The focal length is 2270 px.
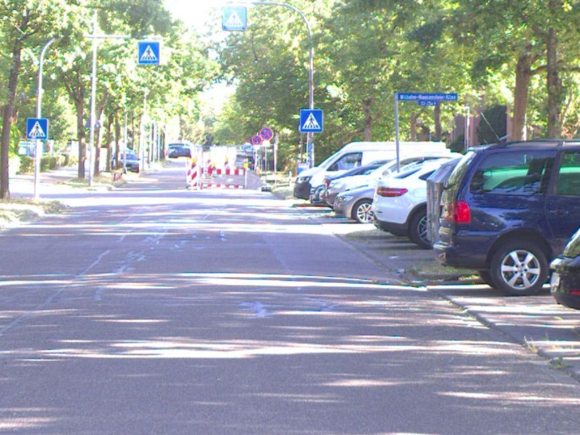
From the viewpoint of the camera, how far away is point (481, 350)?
1830 cm

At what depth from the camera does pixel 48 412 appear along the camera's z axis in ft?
44.2

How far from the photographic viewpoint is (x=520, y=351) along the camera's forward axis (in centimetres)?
1814

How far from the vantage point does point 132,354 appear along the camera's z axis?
17.5 metres

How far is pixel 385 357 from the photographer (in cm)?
1739

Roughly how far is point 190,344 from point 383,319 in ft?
11.7

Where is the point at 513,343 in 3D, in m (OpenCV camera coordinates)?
(1.88, 1.05, 19.13)

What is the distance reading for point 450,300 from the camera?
25.4 m

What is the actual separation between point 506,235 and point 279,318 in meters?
5.00

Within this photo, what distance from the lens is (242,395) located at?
47.6 feet

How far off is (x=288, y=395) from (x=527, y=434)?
230 cm

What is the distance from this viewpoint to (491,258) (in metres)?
25.7

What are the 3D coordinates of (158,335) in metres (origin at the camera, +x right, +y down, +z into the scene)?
(-1.11, 0.99, 19.10)

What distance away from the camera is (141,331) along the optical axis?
1965cm

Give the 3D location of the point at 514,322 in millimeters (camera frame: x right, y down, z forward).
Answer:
(2105, 981, 21376)
